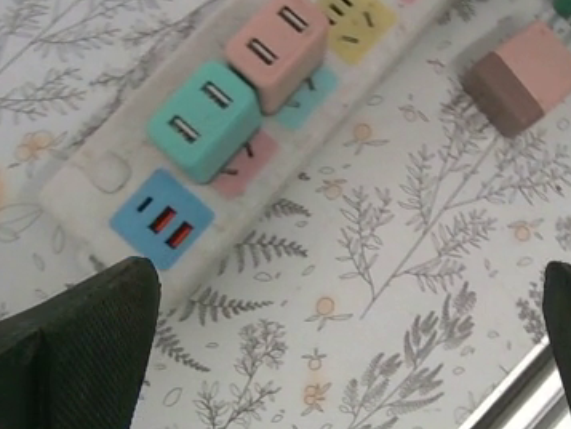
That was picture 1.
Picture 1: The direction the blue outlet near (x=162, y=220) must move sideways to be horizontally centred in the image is right.
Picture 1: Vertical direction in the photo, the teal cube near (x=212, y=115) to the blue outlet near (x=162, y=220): down.
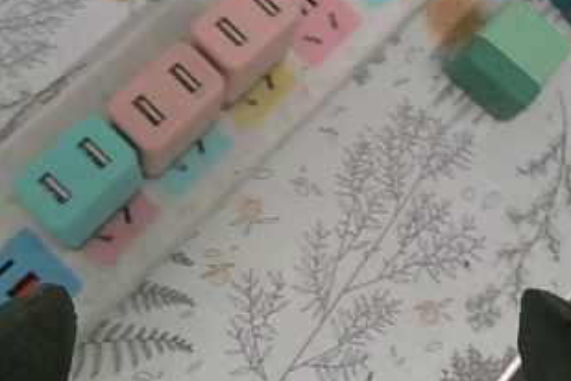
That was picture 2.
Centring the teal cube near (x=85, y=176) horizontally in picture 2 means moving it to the right.
